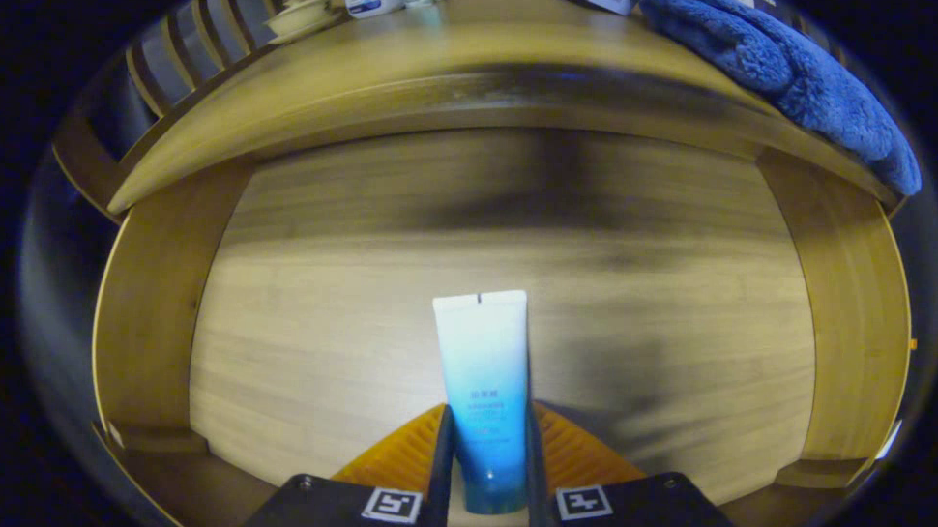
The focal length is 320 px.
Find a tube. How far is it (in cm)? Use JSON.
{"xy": [482, 452], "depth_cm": 12.4}
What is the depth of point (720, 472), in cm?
12.8
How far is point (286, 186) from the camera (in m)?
0.218
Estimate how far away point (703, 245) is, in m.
0.184
